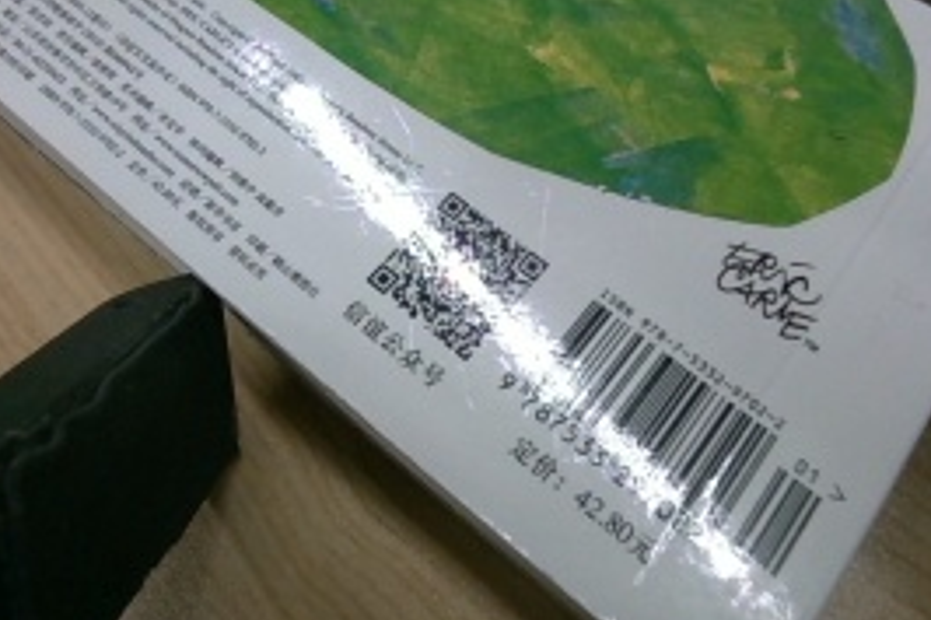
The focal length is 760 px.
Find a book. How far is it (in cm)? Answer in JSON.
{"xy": [589, 113], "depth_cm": 8.7}
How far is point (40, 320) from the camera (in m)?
0.101
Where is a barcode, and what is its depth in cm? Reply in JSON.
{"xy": [708, 446], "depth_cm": 7.2}
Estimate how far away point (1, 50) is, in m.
0.090
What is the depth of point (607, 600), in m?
0.066
